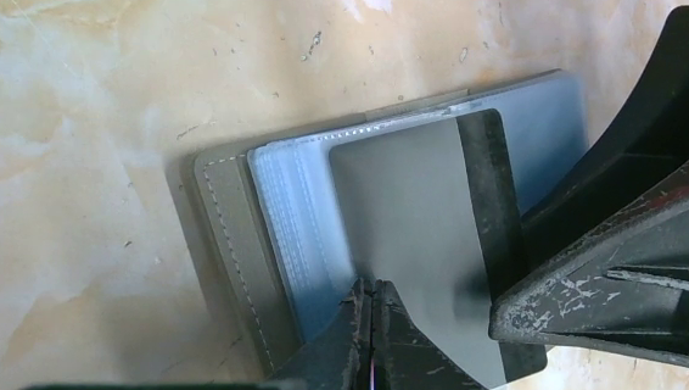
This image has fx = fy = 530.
distance from camera to point (x=438, y=249)? [metres] -> about 0.158 meters
distance from camera to point (x=626, y=267)? [metres] -> about 0.140 meters
distance from camera to point (x=500, y=9)? [metres] -> about 0.201 meters
distance from camera to point (x=186, y=382)? [metres] -> about 0.133 meters
distance from camera to point (x=418, y=95)? [metres] -> about 0.176 meters
distance from camera to point (x=3, y=191)? [metres] -> about 0.112 meters
